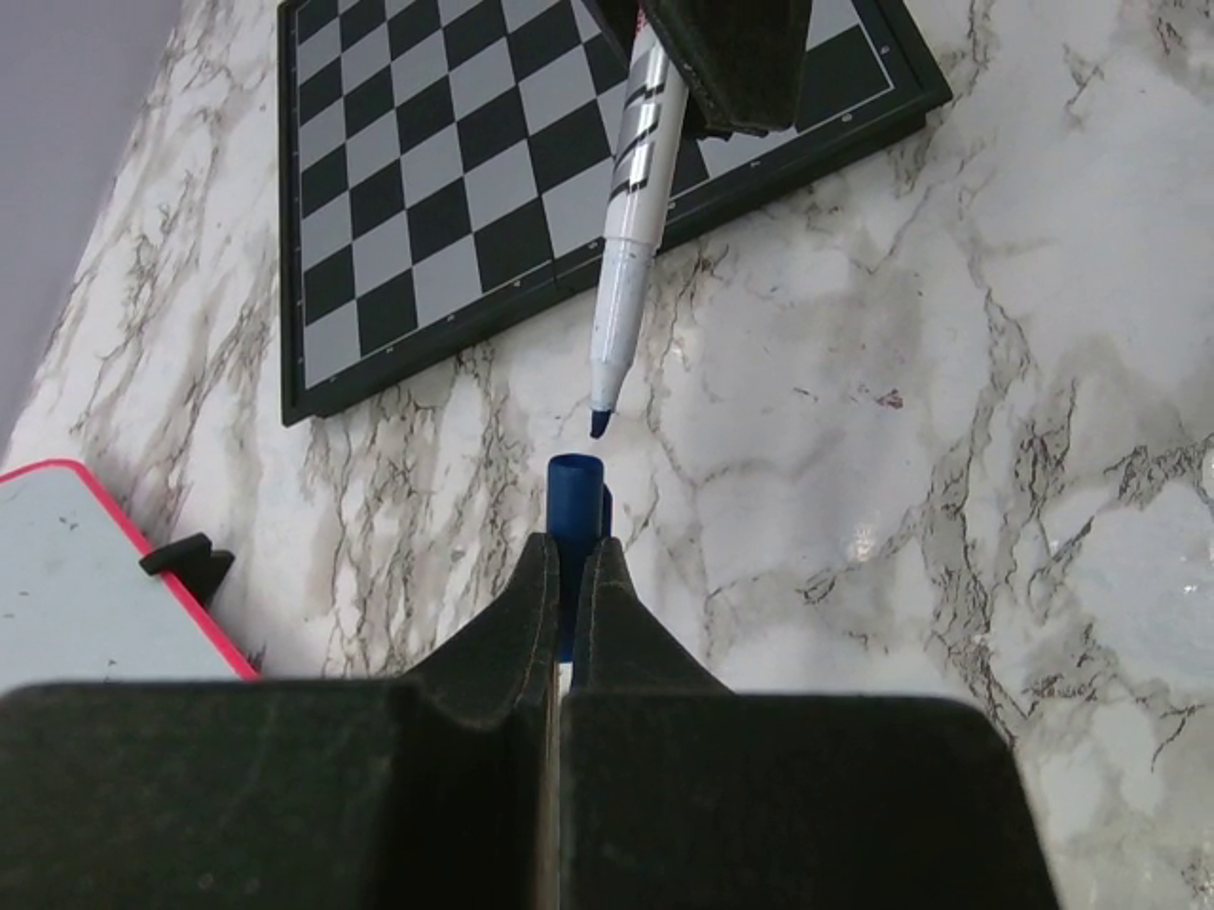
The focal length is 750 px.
In the photo, the marker at (651, 127) appears, relative to the black-and-white chessboard at (448, 124), more to the right.
Pushing the marker at (651, 127) to the black-and-white chessboard at (448, 124) moves it, in depth from the camera, farther
